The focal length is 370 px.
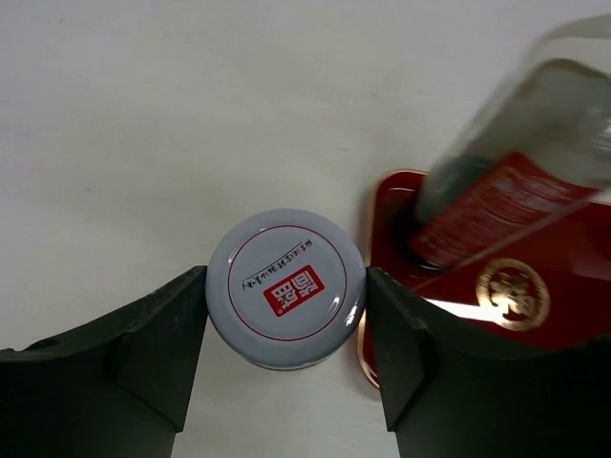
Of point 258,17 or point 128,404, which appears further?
point 258,17

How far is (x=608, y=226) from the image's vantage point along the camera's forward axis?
0.31 metres

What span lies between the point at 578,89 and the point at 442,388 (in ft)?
0.41

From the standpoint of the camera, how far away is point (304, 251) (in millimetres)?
138

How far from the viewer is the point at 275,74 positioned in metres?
0.34

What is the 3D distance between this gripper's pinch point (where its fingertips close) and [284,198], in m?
0.16

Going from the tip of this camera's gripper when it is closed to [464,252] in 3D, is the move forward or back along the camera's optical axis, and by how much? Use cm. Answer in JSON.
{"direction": "forward", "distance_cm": 7.6}

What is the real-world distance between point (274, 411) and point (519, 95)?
0.23m

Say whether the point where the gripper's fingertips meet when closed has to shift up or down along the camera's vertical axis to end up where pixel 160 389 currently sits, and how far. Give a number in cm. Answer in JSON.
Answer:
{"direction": "down", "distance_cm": 2.4}

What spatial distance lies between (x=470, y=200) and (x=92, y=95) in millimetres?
315

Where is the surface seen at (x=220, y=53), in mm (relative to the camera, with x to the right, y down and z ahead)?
(-73, -168, 343)

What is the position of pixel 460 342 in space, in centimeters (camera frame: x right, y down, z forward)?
(3.2, 2.1, 7.3)

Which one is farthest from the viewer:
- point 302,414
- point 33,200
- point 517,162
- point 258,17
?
point 258,17

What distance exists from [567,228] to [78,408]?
359 mm

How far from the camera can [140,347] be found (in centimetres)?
8.5

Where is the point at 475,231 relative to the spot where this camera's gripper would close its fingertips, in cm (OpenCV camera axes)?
(10.0, -1.8, 4.9)

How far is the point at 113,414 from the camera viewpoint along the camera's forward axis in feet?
0.24

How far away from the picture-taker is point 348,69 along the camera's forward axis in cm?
34.8

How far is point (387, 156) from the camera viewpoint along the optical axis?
0.32m

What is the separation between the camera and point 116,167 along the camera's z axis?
0.30 meters

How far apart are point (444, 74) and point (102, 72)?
0.32 metres

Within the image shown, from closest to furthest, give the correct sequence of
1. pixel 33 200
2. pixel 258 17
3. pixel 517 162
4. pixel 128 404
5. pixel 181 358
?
pixel 128 404 < pixel 181 358 < pixel 517 162 < pixel 33 200 < pixel 258 17

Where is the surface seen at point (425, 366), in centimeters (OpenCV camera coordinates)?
(2.7, 2.8, 7.9)

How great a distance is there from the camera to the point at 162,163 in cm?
30.3

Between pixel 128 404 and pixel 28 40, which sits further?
pixel 28 40

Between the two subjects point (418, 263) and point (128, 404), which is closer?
point (128, 404)

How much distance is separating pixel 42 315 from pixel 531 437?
0.984 feet
